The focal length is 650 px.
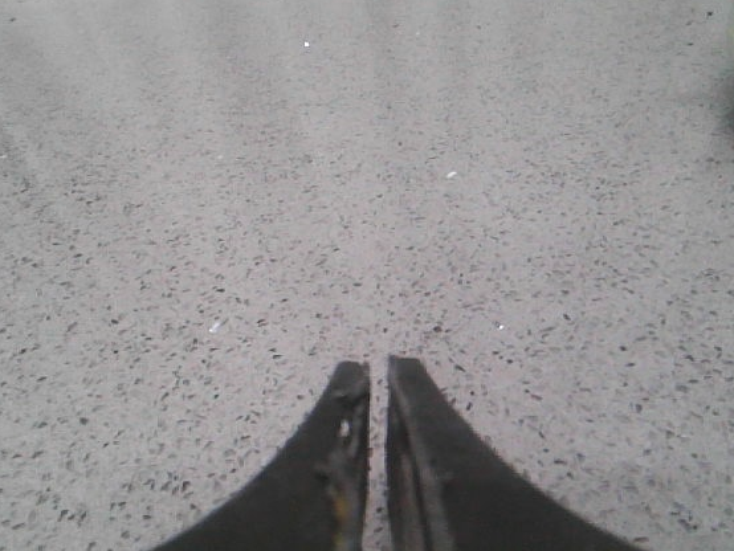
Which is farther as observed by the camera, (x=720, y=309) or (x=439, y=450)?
(x=720, y=309)

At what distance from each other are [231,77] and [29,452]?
0.887 feet

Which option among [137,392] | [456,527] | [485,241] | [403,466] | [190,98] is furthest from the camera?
[190,98]

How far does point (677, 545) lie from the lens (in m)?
0.137

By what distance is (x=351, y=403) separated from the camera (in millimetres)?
94

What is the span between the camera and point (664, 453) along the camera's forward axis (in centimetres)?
15.4

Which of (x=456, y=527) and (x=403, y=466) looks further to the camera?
(x=403, y=466)

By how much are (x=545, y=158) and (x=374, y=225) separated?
8.4cm

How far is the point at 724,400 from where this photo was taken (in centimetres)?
16.4

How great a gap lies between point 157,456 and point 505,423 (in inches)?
3.44

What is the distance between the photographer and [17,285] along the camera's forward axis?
0.231 metres

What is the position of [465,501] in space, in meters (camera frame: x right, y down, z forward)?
(0.010, 0.023, 0.069)

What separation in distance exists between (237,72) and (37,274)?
0.671 feet

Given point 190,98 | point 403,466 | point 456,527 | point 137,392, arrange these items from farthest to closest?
point 190,98 > point 137,392 > point 403,466 > point 456,527

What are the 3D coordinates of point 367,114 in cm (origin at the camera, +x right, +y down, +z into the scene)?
(0.0, -8.1, 32.6)

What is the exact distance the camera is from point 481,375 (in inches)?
7.01

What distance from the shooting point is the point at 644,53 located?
36.2cm

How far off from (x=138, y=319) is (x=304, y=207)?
7.9 centimetres

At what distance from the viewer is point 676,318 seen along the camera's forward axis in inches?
7.44

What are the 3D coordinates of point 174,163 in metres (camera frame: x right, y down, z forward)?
(-0.088, -0.051, 0.299)

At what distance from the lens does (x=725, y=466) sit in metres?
0.150

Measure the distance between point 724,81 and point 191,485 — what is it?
0.307 m
